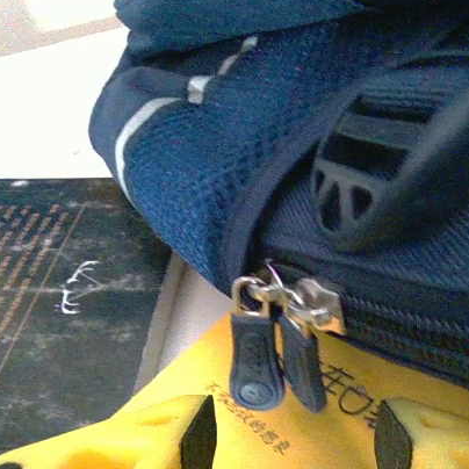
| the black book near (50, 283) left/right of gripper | Left |
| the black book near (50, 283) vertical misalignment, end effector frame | 2 cm down |
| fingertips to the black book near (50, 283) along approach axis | 9 cm |
